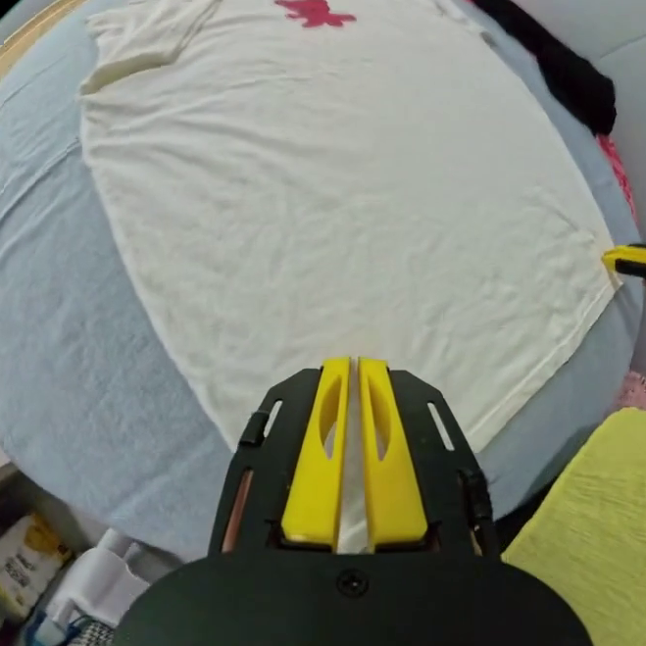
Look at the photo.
**how far apart the spot at pixel (527, 320) and the spot at pixel (436, 280)
(in cm) Return JSON.**
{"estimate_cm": 12.7}

**how far apart the spot at pixel (227, 133) and the spot at pixel (181, 454)
(in cm) Return JSON.**
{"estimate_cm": 25.1}

**how far apart the spot at pixel (328, 300) and the spot at pixel (171, 316)
(in cm) Return JSON.**
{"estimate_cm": 11.3}

**Does the spot at pixel (436, 280) lie beyond 10 cm of the camera? Return JSON.**
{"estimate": true}

